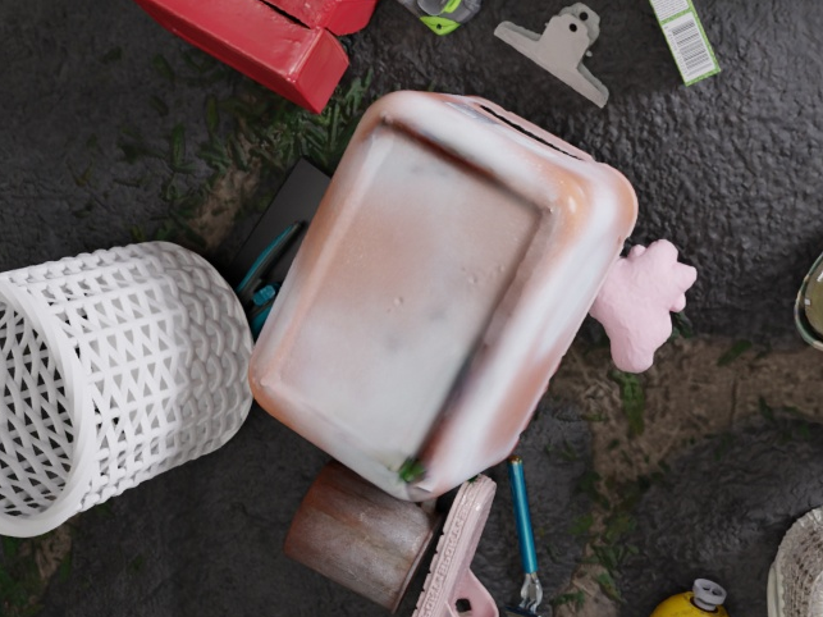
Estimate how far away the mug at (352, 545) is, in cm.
95.0
